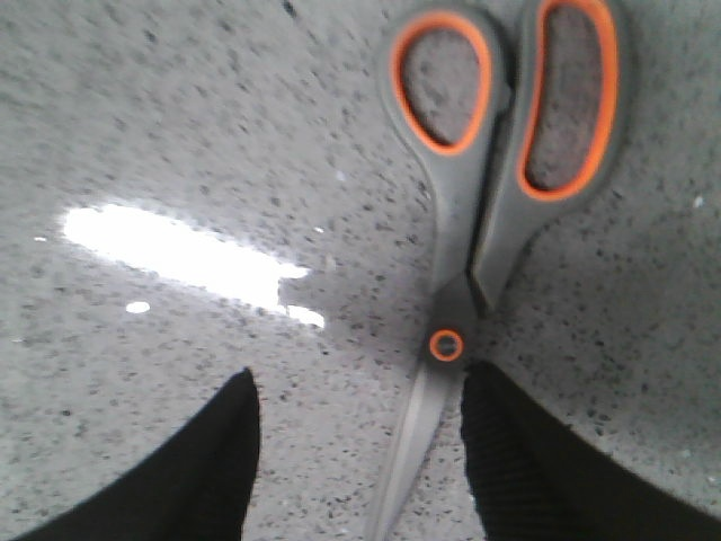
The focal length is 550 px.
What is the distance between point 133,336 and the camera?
20.0cm

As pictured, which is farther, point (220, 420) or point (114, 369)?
point (114, 369)

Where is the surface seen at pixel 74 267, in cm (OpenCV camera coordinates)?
(-10.4, 0.3, 19.9)

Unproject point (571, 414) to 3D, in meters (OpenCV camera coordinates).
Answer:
(0.071, 0.054, 0.192)

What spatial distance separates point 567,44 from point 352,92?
71 millimetres

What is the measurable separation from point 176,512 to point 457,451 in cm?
14.6

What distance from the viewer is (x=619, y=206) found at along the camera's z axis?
0.18 metres

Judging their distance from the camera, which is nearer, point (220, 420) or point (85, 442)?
point (220, 420)

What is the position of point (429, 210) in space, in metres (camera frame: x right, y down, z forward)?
(0.022, -0.017, 0.188)

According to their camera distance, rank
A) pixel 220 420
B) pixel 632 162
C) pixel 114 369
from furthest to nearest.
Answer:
pixel 114 369, pixel 632 162, pixel 220 420

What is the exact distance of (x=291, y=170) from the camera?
0.625 ft

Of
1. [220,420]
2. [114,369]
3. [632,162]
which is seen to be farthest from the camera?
[114,369]

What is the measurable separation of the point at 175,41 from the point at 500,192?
0.396 ft

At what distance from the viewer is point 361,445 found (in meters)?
0.20

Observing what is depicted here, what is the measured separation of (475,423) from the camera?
107 mm

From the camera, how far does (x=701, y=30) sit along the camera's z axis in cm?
17.6

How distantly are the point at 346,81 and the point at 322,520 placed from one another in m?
0.16

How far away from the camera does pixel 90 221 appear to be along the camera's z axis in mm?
197

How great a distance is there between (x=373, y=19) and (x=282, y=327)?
0.358ft

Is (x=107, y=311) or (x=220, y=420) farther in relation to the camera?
(x=107, y=311)

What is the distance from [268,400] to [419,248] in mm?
77

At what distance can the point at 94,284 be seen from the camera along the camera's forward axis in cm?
19.9

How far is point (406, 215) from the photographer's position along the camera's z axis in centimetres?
18.9
